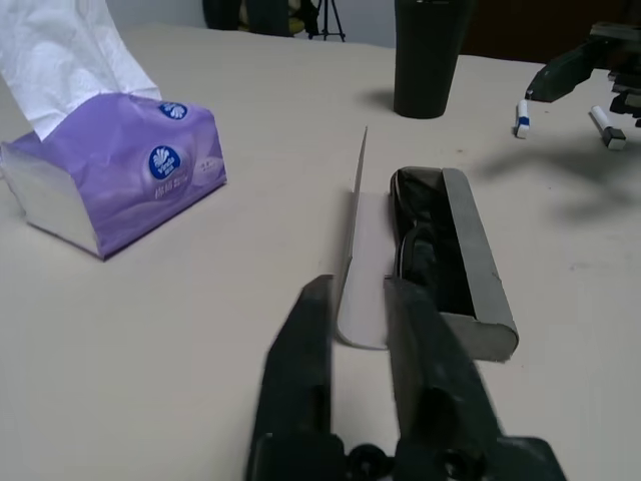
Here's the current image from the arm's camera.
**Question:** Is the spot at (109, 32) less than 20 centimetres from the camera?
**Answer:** no

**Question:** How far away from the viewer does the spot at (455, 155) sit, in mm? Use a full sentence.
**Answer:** From where the picture was taken, the spot at (455, 155) is about 371 millimetres away.

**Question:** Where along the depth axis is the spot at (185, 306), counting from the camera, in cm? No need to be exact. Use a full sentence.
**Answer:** The spot at (185, 306) lies at roughly 22 centimetres from the camera.

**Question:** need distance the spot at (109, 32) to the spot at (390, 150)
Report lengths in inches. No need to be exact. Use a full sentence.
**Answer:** Measured in 3D, the distance from the spot at (109, 32) to the spot at (390, 150) is 10 inches.

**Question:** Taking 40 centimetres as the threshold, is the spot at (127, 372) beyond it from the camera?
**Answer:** no

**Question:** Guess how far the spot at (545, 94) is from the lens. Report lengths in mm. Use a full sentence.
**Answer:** Looking through the camera, the spot at (545, 94) is about 263 millimetres away.

